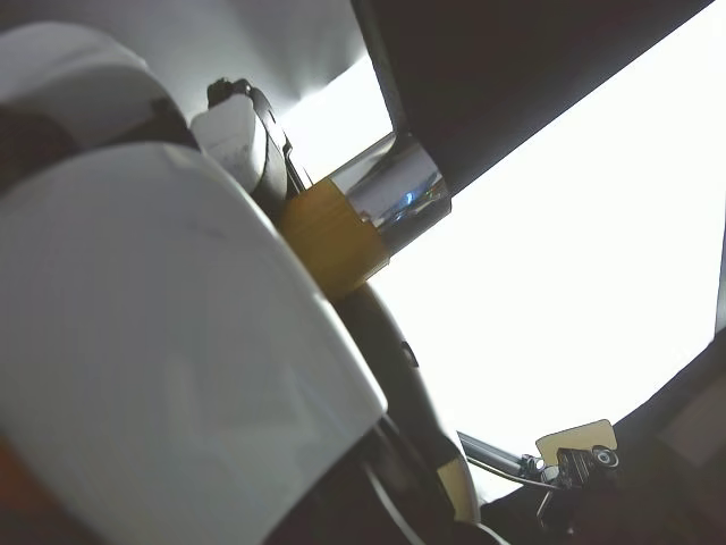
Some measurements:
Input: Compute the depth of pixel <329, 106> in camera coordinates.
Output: I'd say 26.0 centimeters.
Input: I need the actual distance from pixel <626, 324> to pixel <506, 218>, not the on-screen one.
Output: It's about 29.8 centimeters.
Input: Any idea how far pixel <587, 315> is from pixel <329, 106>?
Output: approx 38.9 centimeters
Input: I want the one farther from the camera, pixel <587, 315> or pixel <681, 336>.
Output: I'd go with pixel <681, 336>.
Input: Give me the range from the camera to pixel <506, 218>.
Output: 34.1 centimeters, roughly.
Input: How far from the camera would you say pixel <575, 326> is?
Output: 46.5 centimeters from the camera.
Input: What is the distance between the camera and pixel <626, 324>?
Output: Close to 50.6 centimeters.
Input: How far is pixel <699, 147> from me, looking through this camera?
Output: The depth is 39.3 centimeters.
